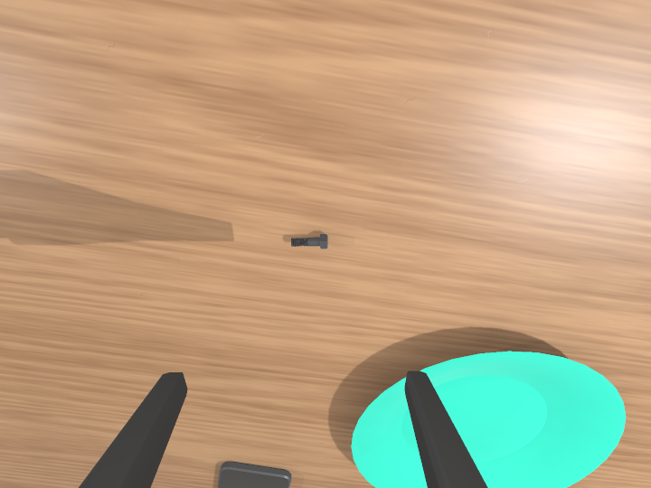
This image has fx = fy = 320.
Prompt: Along the viewing direction, how far away is the plate at pixel (500, 422) (centimetres)? Format: JSON
Response: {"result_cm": 29.2}

Prompt: Depth of the bolt at pixel (311, 241) from the viewer (centimetres)? Format: JSON
Response: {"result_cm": 20.7}

Prompt: what is distance between the plate at pixel (500, 422) and the point at (217, 313)
Report lengths in centimetres. Format: JSON
Response: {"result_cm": 27.1}

